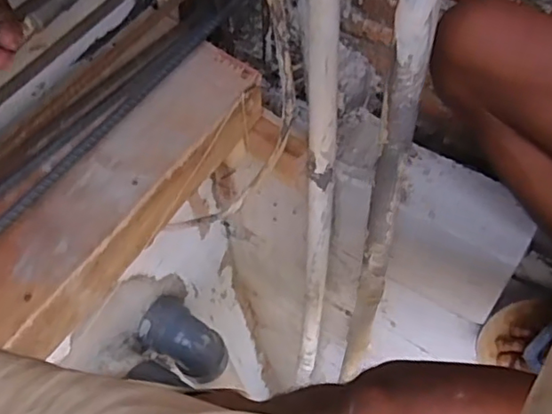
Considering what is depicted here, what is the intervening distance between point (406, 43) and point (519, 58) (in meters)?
0.277

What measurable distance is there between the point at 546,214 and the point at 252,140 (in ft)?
1.169

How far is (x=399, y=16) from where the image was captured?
0.335m

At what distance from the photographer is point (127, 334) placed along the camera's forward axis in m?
1.020

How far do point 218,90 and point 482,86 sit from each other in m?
0.291

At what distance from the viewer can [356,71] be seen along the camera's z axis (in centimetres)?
81.5

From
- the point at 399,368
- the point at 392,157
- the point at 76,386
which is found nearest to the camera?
the point at 76,386

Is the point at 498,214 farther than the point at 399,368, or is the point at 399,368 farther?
the point at 498,214

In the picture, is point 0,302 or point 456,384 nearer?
point 456,384

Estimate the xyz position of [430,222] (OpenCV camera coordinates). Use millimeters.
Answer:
(188, 19, 683)

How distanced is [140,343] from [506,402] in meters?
0.747

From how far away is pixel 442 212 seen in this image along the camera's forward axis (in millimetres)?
684

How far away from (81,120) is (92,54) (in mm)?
115

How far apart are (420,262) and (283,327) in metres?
0.739

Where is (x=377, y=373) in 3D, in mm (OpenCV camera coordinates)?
(94, 153, 519)

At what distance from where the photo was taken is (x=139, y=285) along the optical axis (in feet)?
3.249

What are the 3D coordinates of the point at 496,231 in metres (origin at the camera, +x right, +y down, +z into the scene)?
(0.263, 0.029, 0.664)

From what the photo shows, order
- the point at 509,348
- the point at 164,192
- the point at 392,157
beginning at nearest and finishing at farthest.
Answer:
1. the point at 392,157
2. the point at 164,192
3. the point at 509,348

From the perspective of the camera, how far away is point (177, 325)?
3.367 ft

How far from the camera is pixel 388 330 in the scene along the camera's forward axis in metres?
1.032

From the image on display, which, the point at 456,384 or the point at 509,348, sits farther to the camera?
the point at 509,348

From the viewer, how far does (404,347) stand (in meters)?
1.048

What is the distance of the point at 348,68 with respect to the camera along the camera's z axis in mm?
814
